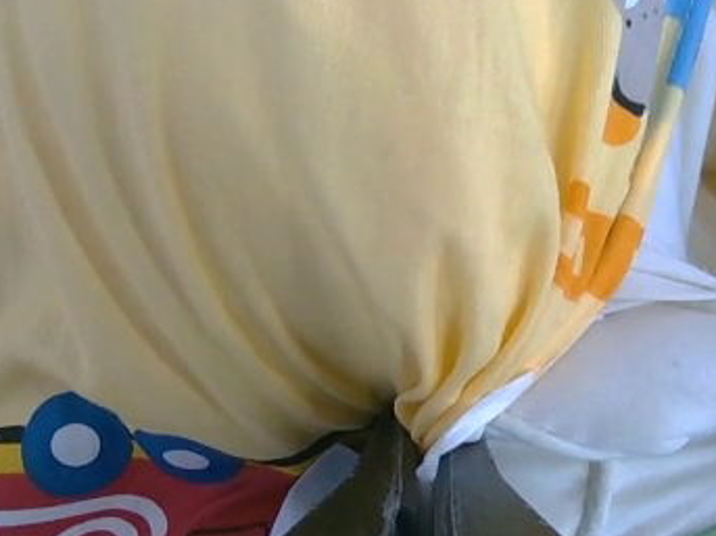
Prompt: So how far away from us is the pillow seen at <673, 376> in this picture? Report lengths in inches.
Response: Roughly 4.7 inches from the viewpoint.

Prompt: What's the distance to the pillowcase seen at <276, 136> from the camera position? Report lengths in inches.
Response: Maybe 4.3 inches.

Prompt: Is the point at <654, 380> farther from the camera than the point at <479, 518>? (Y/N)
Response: Y

